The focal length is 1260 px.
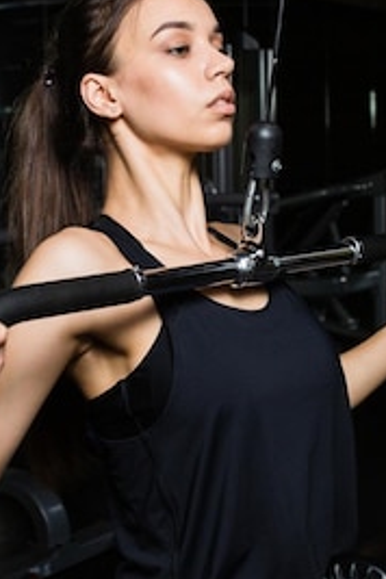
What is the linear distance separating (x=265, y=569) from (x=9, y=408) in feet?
0.95

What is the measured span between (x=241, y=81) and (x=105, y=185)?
4.39 metres

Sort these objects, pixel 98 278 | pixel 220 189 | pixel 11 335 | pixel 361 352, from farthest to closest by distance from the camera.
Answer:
pixel 220 189 > pixel 361 352 > pixel 11 335 > pixel 98 278

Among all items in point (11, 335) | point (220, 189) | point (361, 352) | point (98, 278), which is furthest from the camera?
point (220, 189)

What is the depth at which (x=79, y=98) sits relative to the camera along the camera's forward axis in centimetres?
140

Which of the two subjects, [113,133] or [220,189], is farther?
[220,189]

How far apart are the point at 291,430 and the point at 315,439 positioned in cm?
4

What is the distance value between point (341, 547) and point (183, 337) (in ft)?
0.95

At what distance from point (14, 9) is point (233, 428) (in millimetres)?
5580

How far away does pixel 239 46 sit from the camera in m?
5.61

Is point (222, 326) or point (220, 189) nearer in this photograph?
point (222, 326)

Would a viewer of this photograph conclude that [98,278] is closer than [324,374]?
Yes

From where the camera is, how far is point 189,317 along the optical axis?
1.24 metres

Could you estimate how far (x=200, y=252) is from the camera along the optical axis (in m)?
1.39

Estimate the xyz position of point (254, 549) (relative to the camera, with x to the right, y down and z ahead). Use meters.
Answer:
(0.06, 0.25, 1.21)

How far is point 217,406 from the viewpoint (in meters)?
1.19

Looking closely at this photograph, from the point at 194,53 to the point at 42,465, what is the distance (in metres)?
0.50

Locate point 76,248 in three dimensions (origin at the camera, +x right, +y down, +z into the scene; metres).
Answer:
(-0.12, -0.04, 1.25)

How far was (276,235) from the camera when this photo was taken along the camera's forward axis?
6004 millimetres

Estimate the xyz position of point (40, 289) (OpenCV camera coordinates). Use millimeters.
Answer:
(-118, 0, 969)

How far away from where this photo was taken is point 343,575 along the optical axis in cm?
122

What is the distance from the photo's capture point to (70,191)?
1445 millimetres

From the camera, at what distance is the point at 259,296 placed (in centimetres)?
134
